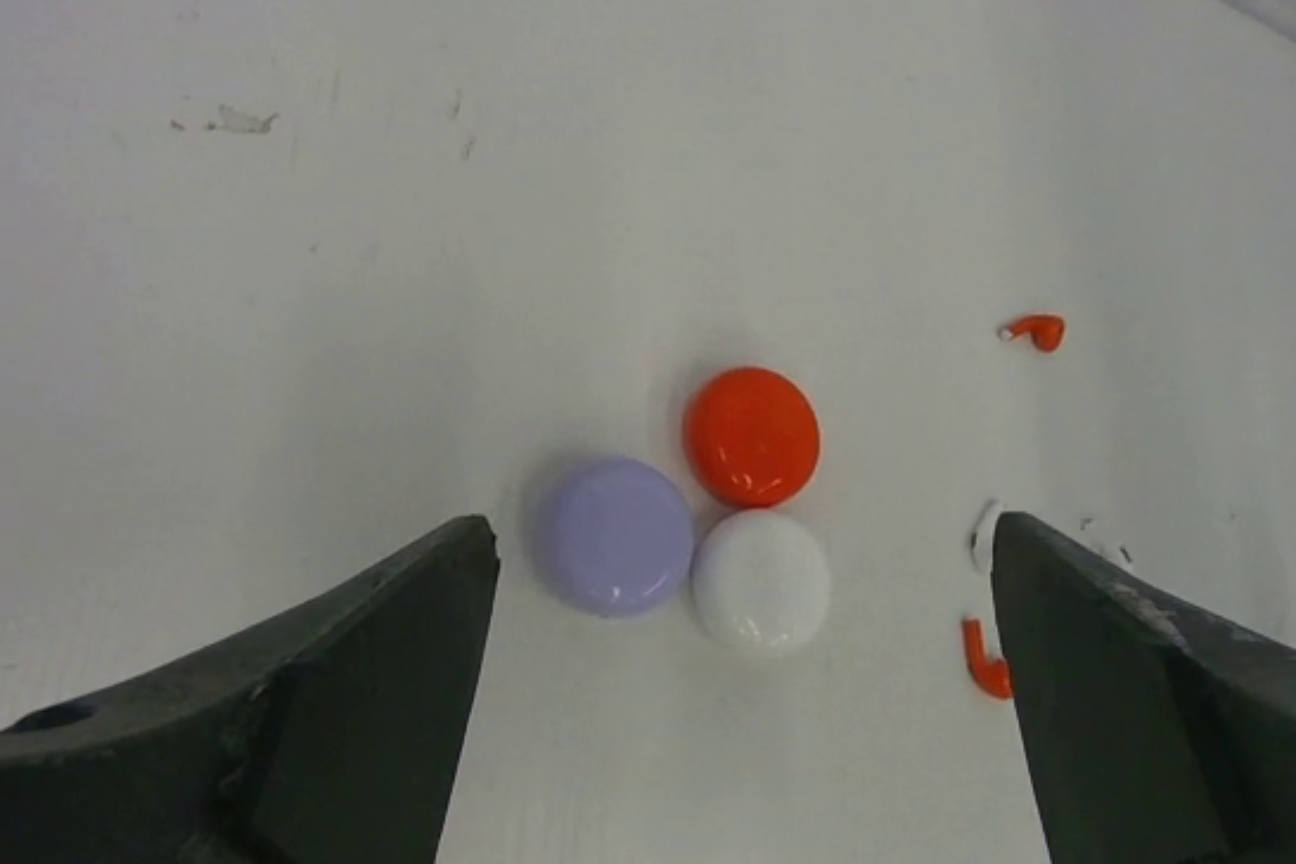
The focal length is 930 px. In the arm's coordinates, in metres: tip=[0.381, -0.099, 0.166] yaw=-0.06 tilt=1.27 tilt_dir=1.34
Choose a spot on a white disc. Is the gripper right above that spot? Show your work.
White disc: at (764, 569)
Where the gripper would land: (505, 634)
Gap right in the picture ≈ 0.080 m
Gap up in the picture ≈ 0.023 m
Picture right, in the arm's axes = (cos(yaw), sin(yaw)) = (cos(-0.06), sin(-0.06)) = (0.998, -0.060)
Picture up, in the arm's axes = (-sin(yaw), cos(yaw)) = (0.060, 0.998)
Move = gap right × picture right + gap up × picture up = 0.080 × (0.998, -0.060) + 0.023 × (0.060, 0.998) = (0.081, 0.018) m
Goal = tip + move = (0.381, -0.099) + (0.081, 0.018) = (0.462, -0.081) m
Length of the move = √(0.081² + 0.018²) = 0.083 m
Lined up (within 0.02 m)? 0.083 ≥ 0.02, so no
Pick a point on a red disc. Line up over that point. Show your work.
Red disc: at (752, 427)
Where the gripper would land: (505, 634)
Gap right in the picture ≈ 0.072 m
Gap up in the picture ≈ 0.069 m
Picture right, in the arm's axes = (cos(yaw), sin(yaw)) = (cos(-0.06), sin(-0.06)) = (0.998, -0.060)
Picture up, in the arm's axes = (-sin(yaw), cos(yaw)) = (0.060, 0.998)
Move = gap right × picture right + gap up × picture up = 0.072 × (0.998, -0.060) + 0.069 × (0.060, 0.998) = (0.076, 0.065) m
Goal = tip + move = (0.381, -0.099) + (0.076, 0.065) = (0.457, -0.034) m
Length of the move = √(0.076² + 0.065²) = 0.100 m
Lined up to begin with (within 0.02 m)? 0.100 ≥ 0.02, so no
